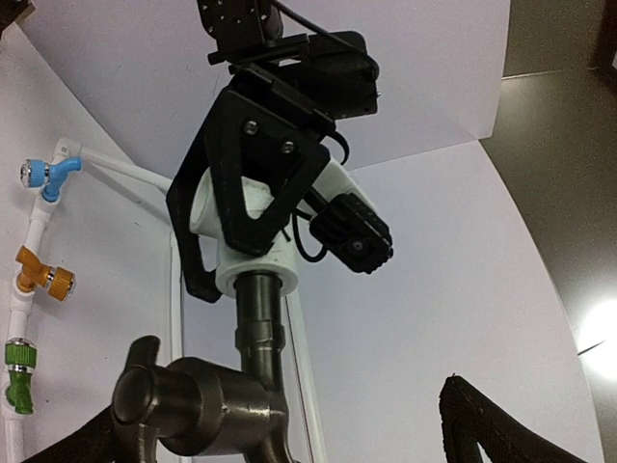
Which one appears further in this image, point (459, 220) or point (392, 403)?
point (459, 220)

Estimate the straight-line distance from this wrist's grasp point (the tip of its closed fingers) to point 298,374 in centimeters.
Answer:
38.7

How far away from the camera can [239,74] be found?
6.20 inches

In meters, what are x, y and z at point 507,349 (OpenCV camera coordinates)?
(0.452, 0.257, 0.601)

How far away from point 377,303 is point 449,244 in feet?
0.76

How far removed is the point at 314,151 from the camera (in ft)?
0.54

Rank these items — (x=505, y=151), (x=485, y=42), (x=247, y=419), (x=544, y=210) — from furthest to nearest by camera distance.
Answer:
1. (x=505, y=151)
2. (x=544, y=210)
3. (x=485, y=42)
4. (x=247, y=419)

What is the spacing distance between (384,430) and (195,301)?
0.58m

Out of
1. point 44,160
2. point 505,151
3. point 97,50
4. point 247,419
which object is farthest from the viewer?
point 505,151

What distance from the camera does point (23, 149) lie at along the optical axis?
411mm

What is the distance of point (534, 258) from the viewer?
0.68m

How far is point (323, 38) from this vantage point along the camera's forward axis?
0.23 metres

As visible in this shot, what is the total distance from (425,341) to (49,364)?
71.5 cm

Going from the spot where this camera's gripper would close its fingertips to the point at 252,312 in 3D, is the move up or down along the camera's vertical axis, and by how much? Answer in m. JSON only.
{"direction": "up", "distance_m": 0.019}

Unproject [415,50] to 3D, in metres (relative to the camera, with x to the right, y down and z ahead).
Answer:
(0.252, -0.403, 0.633)

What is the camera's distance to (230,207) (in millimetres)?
128

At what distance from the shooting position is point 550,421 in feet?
1.61

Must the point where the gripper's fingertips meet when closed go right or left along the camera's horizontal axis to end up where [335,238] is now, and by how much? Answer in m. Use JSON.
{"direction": "right", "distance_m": 0.020}

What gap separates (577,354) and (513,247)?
1.029ft

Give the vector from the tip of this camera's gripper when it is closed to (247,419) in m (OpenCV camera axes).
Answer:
(-0.020, 0.009, 0.000)

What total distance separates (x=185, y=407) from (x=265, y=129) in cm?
12.4

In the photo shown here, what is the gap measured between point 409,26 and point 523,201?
548 millimetres

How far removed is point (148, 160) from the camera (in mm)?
782

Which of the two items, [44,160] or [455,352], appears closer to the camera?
[44,160]

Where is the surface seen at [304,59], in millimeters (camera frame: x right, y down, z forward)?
(2, -132, 230)

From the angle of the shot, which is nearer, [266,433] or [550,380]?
[266,433]

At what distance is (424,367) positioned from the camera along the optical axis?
2.090 ft
